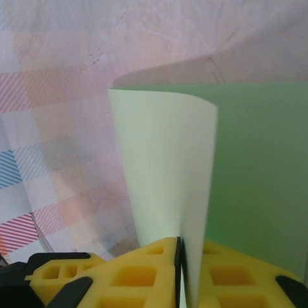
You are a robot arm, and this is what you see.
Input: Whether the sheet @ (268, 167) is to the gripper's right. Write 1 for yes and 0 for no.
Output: 1
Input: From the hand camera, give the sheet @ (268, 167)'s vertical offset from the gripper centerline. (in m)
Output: Up 0.038 m
